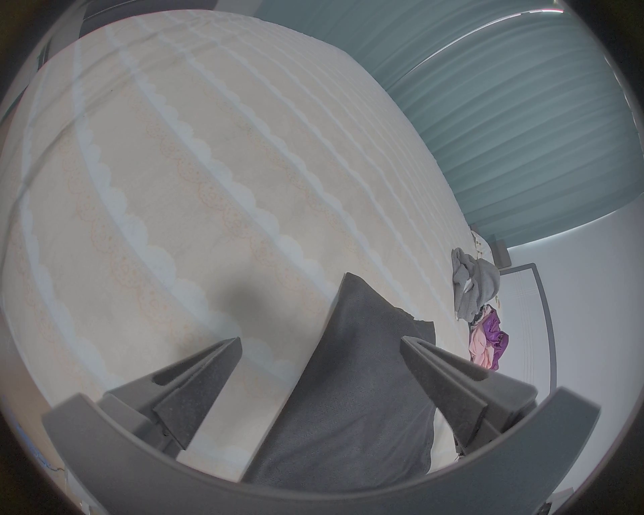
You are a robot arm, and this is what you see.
What is the distance between the camera and the surface at (x=210, y=155)?
=> 0.11 m or so.
Is the surface at (x=381, y=122) or the surface at (x=360, y=239) the nearer one?
=> The surface at (x=360, y=239) is closest.
Identify the one closer to the camera: the surface at (x=272, y=210) or the surface at (x=264, y=317).
=> The surface at (x=264, y=317) is in front.
Could you estimate how far the surface at (x=310, y=199) is from the camera?
=> Maybe 0.17 m.
depth from camera for the surface at (x=422, y=269)
=> The surface at (x=422, y=269) sits about 0.28 m away.
